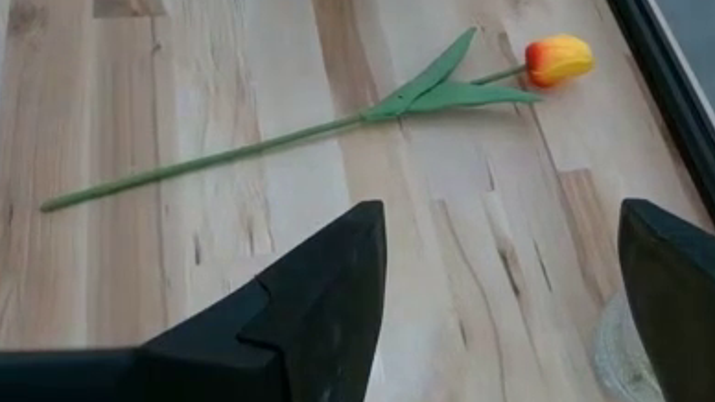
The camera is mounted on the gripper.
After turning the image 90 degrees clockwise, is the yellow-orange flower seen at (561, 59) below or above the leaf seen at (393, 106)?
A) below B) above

A)

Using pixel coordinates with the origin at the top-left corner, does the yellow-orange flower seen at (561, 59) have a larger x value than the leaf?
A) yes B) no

A)

